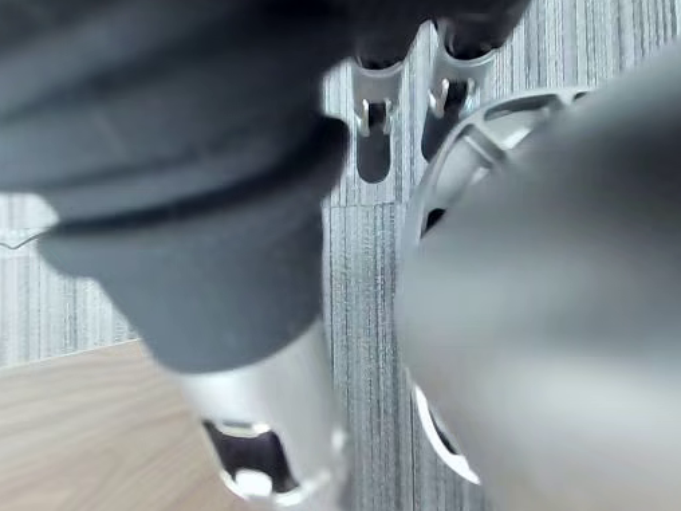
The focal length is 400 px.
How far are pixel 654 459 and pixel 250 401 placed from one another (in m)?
0.069

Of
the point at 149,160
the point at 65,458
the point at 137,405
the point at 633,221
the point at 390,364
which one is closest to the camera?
the point at 149,160

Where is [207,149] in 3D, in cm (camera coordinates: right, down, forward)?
(-1.6, -1.2, 4.6)

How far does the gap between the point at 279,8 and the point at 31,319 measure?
2.986 ft

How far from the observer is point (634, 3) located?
55.3 cm

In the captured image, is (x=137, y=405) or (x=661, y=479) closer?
(x=661, y=479)

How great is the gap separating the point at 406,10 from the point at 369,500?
25.24 inches

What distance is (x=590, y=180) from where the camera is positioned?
0.079 meters

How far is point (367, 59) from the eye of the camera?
0.130 m

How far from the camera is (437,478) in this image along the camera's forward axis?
560mm

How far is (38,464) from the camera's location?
0.325m

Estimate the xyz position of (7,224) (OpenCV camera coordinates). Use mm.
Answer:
(-661, -62, 744)

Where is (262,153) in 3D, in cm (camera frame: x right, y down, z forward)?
(-1.0, -1.3, 5.0)

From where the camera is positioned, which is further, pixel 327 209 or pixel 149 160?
pixel 327 209

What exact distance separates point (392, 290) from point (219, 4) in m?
0.546

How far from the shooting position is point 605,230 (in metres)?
0.067

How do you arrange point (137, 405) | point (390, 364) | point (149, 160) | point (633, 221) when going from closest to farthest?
point (149, 160) → point (633, 221) → point (137, 405) → point (390, 364)

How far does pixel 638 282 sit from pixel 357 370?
21.55 inches

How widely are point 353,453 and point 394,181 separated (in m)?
0.390

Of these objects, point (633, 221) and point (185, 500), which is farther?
point (185, 500)

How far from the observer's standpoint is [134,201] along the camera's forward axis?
0.146 ft

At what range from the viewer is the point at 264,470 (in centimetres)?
7.3

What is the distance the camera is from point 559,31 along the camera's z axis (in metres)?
0.564
